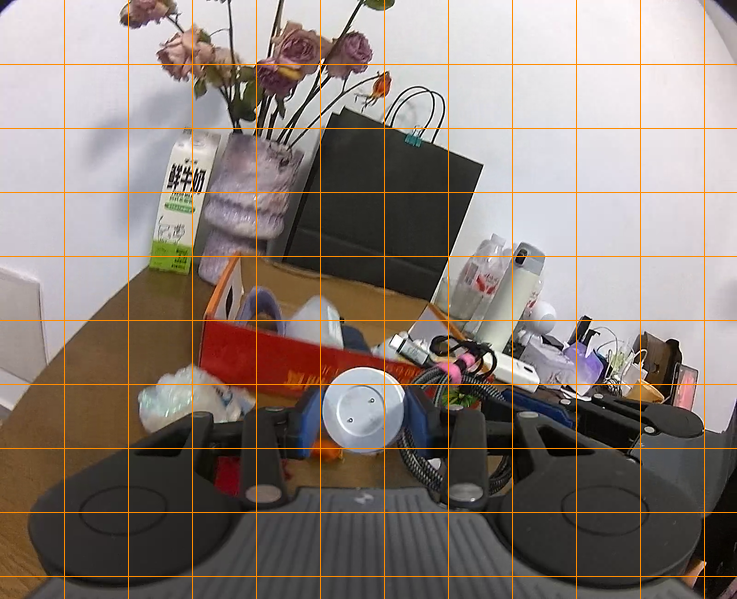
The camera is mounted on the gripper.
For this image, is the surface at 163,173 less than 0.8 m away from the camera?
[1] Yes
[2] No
1
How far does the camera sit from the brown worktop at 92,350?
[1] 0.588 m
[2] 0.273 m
2
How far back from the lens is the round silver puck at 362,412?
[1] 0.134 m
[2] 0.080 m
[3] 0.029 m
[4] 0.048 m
1
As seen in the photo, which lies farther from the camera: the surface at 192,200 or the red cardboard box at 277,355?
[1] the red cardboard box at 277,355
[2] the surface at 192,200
2
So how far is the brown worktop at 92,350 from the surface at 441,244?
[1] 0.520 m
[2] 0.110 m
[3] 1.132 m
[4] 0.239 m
1
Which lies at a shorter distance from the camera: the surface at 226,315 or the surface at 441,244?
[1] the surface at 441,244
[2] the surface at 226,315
2
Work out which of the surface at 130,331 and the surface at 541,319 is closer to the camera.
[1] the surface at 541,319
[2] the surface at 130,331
2
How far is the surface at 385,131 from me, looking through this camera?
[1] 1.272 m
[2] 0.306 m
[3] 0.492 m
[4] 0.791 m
3
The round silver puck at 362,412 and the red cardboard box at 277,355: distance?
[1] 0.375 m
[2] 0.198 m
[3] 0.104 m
2
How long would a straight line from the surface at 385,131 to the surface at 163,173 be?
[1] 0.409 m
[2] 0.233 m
1
